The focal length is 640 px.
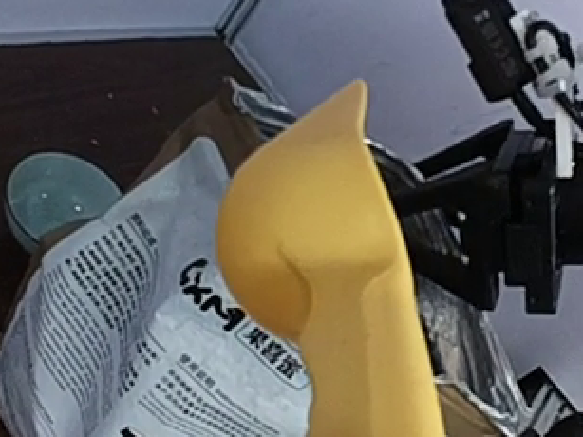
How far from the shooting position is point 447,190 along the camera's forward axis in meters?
0.276

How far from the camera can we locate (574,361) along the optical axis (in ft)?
2.645

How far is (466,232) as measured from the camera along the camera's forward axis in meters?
0.277

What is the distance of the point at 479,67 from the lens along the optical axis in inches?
10.45

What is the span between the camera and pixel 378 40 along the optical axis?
2.833 ft

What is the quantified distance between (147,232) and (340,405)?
9.59 inches

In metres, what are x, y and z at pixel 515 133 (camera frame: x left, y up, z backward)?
(-0.112, 0.042, -0.304)

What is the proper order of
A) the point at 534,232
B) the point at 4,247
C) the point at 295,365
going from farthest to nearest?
the point at 4,247
the point at 295,365
the point at 534,232

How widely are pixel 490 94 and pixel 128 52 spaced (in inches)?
24.87

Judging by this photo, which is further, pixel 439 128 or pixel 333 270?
pixel 439 128

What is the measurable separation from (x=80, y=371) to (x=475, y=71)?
251mm

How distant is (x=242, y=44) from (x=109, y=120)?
0.367 m

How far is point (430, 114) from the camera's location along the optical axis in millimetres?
844

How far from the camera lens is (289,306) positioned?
0.132 meters

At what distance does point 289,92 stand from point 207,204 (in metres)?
0.683

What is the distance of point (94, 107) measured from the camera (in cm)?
70.2

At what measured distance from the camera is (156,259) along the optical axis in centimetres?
31.9

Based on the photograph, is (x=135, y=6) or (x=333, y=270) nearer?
(x=333, y=270)

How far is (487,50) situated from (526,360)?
2.267ft

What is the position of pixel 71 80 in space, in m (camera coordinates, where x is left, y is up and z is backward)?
(0.259, 0.155, -0.706)

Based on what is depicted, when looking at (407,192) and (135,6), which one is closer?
(407,192)

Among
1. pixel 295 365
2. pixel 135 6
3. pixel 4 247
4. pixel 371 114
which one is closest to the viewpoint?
pixel 295 365

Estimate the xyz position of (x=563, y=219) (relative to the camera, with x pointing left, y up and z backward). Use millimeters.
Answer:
(-121, -2, -268)
